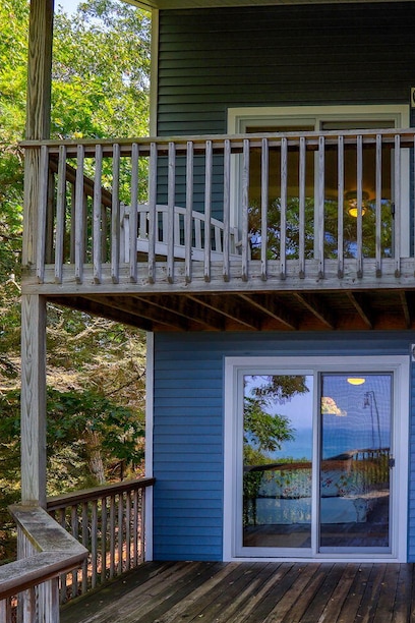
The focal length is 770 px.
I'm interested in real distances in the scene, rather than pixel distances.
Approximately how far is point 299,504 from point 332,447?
59 cm

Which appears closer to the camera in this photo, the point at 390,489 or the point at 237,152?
the point at 237,152

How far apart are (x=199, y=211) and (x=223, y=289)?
233 cm

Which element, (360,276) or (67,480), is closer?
(360,276)

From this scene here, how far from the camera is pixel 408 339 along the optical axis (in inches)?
274

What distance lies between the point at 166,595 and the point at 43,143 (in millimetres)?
3411

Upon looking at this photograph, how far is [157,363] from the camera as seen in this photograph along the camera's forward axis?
23.8ft

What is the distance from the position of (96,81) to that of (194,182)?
321 inches

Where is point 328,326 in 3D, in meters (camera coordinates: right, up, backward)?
(1.06, -0.13, -6.78)

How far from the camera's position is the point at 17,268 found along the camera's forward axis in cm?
981

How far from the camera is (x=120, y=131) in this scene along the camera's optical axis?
14974mm

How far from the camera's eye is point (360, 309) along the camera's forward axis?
5.75 m

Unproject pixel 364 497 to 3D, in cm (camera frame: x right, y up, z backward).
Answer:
(141, -166, -696)

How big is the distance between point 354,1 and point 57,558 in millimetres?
5736

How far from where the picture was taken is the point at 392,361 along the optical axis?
6980 mm

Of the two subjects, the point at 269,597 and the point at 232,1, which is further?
the point at 232,1

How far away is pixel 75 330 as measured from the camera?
12.1 meters

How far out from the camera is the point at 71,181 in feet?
18.2

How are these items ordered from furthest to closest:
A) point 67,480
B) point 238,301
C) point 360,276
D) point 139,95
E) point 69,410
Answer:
point 139,95, point 67,480, point 69,410, point 238,301, point 360,276

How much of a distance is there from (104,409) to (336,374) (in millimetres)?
3807

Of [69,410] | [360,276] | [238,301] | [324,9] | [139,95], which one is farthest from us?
[139,95]

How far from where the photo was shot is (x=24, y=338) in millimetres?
5185

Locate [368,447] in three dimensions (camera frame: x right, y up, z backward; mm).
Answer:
(1449, -1216, -6964)
